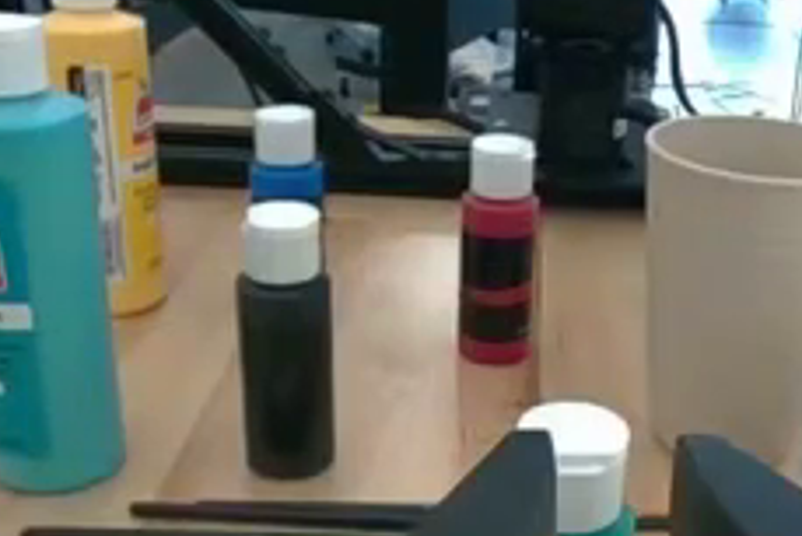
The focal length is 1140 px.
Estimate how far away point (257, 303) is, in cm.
39.3
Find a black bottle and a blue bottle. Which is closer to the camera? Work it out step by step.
Black bottle: at (278, 285), depth ~ 39.0 cm
Blue bottle: at (15, 162), depth ~ 34.9 cm
Compare the depths: 34.9 < 39.0
Answer: blue bottle
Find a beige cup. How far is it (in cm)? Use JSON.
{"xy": [761, 183], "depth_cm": 40.1}
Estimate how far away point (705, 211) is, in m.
0.408
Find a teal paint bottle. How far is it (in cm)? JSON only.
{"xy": [590, 432], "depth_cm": 27.2}
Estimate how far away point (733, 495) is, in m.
0.088
